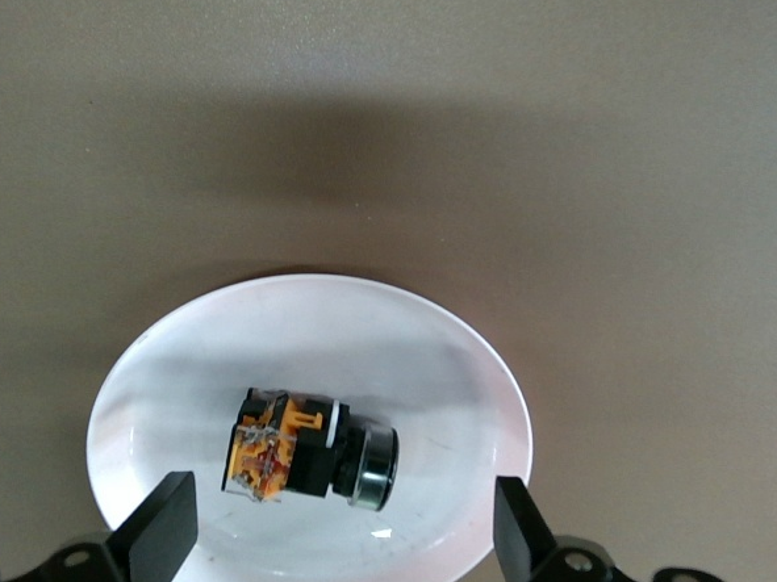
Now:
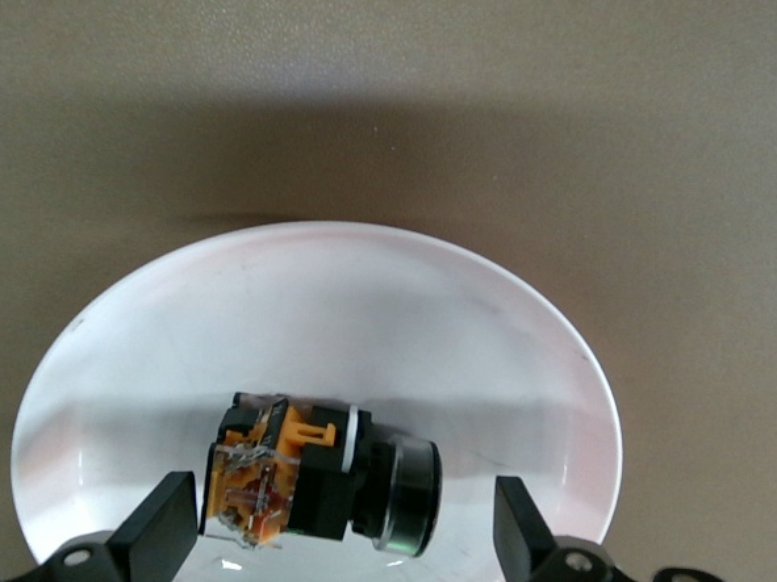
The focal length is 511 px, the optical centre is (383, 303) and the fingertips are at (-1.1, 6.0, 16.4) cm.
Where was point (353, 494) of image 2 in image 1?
[334, 464]
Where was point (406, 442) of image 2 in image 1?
[374, 428]
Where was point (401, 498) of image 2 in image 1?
[368, 468]
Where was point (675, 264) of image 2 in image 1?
[577, 301]
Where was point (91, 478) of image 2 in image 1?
[138, 449]
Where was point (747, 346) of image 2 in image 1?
[632, 362]
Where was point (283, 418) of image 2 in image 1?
[284, 408]
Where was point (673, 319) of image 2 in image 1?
[576, 342]
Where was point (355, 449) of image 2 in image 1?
[336, 432]
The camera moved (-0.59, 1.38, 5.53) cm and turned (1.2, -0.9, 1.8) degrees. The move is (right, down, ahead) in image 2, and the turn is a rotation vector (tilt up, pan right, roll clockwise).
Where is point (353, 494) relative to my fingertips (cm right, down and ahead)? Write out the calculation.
Match in image 1: (334, 464)
Lens distortion: small
With the camera's turn undone = (334, 464) rotated by (-1.2, 0.9, -1.8) degrees = (347, 477)
Shift in y = 477 - 494 = -17 px
Pixels from centre = 477 - 303 = 174 px
Depth = (focal length * move down - pixels from centre * move ahead) / shift = (511 * 1.38 - 174 * 5.53) / (-17) = (705.18 - 962.22) / (-17) = -257.04 / (-17) = 15.1 cm
Right of the camera = (x - centre x) * depth / focal length = (353 - 383) * 15.1 / 511 = -0.9 cm
Down from the camera = (y - centre y) * depth / focal length = (494 - 303) * 15.1 / 511 = 5.6 cm
Offset = (right, down, depth) - fingertips = (-0.9, 5.6, 15.1) - (-1.1, 6.0, 16.4) = (0.2, -0.4, -1.3) cm
Between the fingers? yes
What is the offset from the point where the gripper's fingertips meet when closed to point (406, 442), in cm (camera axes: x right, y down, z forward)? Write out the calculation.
Match in image 1: (374, 428)
Lens distortion: small
With the camera's turn undone = (374, 428) rotated by (-1.2, 0.9, -1.8) degrees = (386, 439)
Shift in x = 386 - 406 = -20 px
Pixels from centre = 386 - 383 = 3 px
Depth = (focal length * move right - pixels from centre * move ahead) / shift = (511 * (-0.59) - 3 * 5.53) / (-20) = (-301.49 - 16.59) / (-20) = -318.08 / (-20) = 15.9 cm
Right of the camera = (x - centre x) * depth / focal length = (406 - 383) * 15.9 / 511 = 0.7 cm
Down from the camera = (y - centre y) * depth / focal length = (442 - 303) * 15.9 / 511 = 4.3 cm
Offset = (right, down, depth) - fingertips = (0.7, 4.3, 15.9) - (-1.1, 6.0, 16.4) = (1.8, -1.7, -0.5) cm
Between the fingers? maybe
